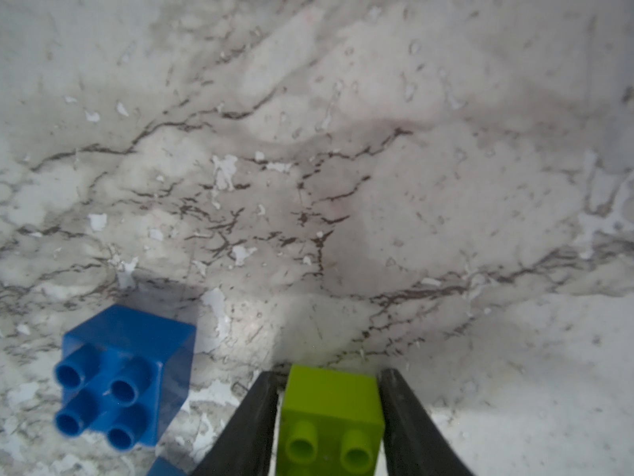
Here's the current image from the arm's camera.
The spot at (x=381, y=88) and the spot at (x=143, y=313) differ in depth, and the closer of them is the spot at (x=381, y=88).
